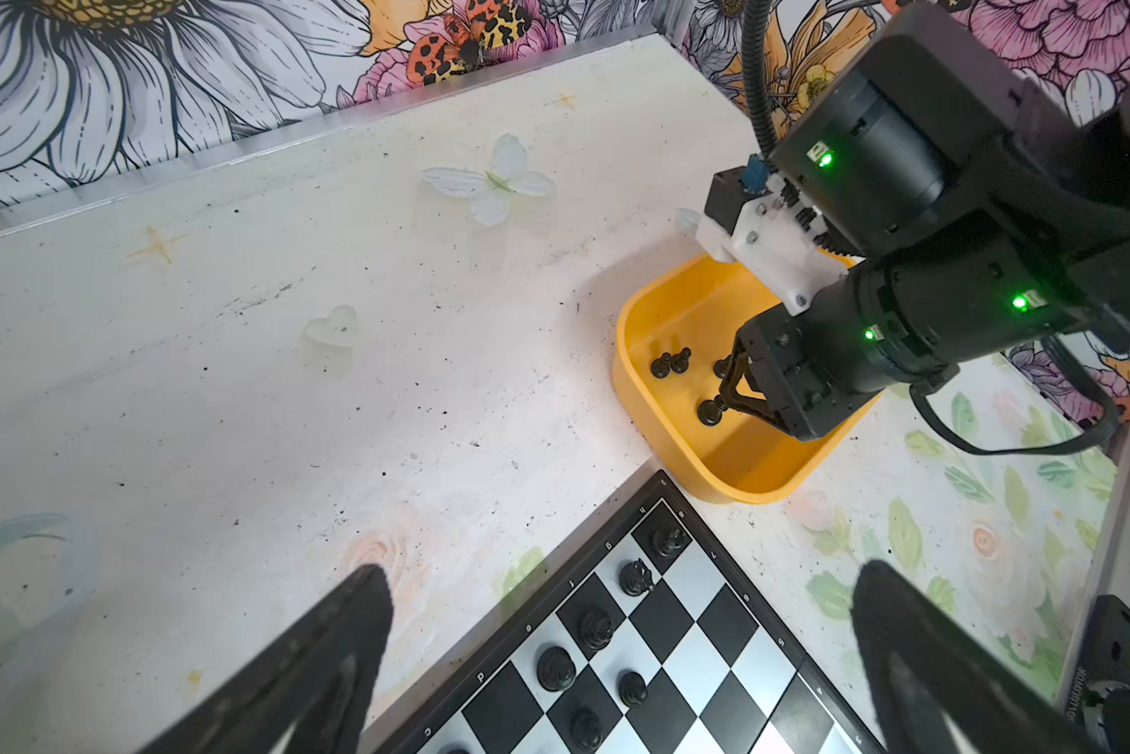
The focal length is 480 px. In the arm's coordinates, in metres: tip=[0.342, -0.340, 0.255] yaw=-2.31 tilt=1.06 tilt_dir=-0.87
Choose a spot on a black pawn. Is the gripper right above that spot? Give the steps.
Black pawn: pixel (554, 662)
Spot straight below the gripper: (529, 636)
Error right in the picture ≈ 0.015 m
Error up in the picture ≈ -0.012 m
Picture right, in the arm's axes = (cos(yaw), sin(yaw)) = (cos(-2.31), sin(-2.31)) = (-0.674, -0.739)
Picture up, in the arm's axes = (-sin(yaw), cos(yaw)) = (0.739, -0.674)
Move = error right · picture right + error up · picture up = 0.015 · (-0.674, -0.739) + (-0.012) · (0.739, -0.674) = (-0.019, -0.003) m
Target = tip + move = (0.342, -0.340) + (-0.019, -0.003) = (0.323, -0.343) m
Distance to move = √((-0.019)² + (-0.003)²) = 0.019 m
Lined up (within 0.02 m)? 0.019 < 0.02, so yes
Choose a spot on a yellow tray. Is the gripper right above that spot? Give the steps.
Yellow tray: pixel (734, 462)
Spot straight below the gripper: (529, 636)
Error right in the picture ≈ 0.148 m
Error up in the picture ≈ 0.109 m
Picture right, in the arm's axes = (cos(yaw), sin(yaw)) = (cos(-2.31), sin(-2.31)) = (-0.674, -0.739)
Picture up, in the arm's axes = (-sin(yaw), cos(yaw)) = (0.739, -0.674)
Move = error right · picture right + error up · picture up = 0.148 · (-0.674, -0.739) + 0.109 · (0.739, -0.674) = (-0.019, -0.183) m
Target = tip + move = (0.342, -0.340) + (-0.019, -0.183) = (0.323, -0.523) m
Distance to move = √((-0.019)² + (-0.183)²) = 0.184 m
Lined up (within 0.02 m)? 0.184 ≥ 0.02, so no
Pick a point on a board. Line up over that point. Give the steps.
Board: pixel (743, 701)
Spot straight below the gripper: (529, 636)
Error right in the picture ≈ 0.131 m
Error up in the picture ≈ -0.031 m
Picture right, in the arm's axes = (cos(yaw), sin(yaw)) = (cos(-2.31), sin(-2.31)) = (-0.674, -0.739)
Picture up, in the arm's axes = (-sin(yaw), cos(yaw)) = (0.739, -0.674)
Move = error right · picture right + error up · picture up = 0.131 · (-0.674, -0.739) + (-0.031) · (0.739, -0.674) = (-0.111, -0.076) m
Target = tip + move = (0.342, -0.340) + (-0.111, -0.076) = (0.231, -0.416) m
Distance to move = √((-0.111)² + (-0.076)²) = 0.135 m
Lined up to begin with (within 0.02 m)? 0.135 ≥ 0.02, so no
